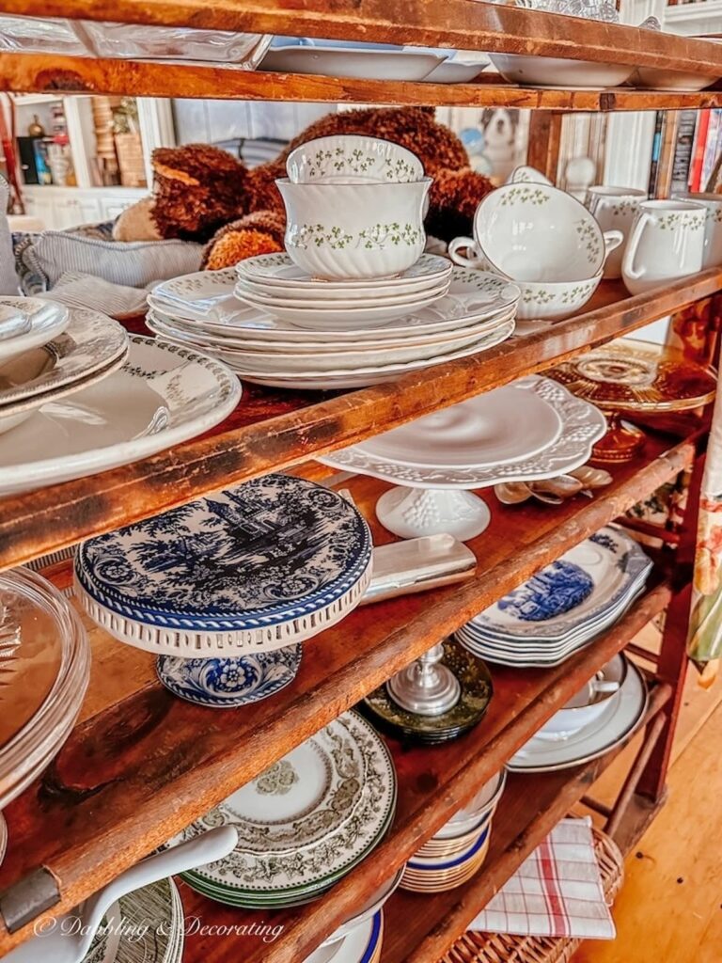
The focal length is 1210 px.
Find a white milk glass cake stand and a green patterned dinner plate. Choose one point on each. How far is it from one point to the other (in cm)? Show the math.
White milk glass cake stand: pixel (473, 454), depth ≈ 108.5 cm
Green patterned dinner plate: pixel (303, 817), depth ≈ 110.8 cm
Offset in the image plane ≈ 36.7 cm
Depth offset = 110.8 − 108.5 = 2.3 cm
Distance = √(offset in the image plane² + depth offset²) = √(36.7² + 2.3²) = 36.8 cm
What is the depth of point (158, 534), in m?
0.944
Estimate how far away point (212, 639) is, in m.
0.841
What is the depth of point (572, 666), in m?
1.255
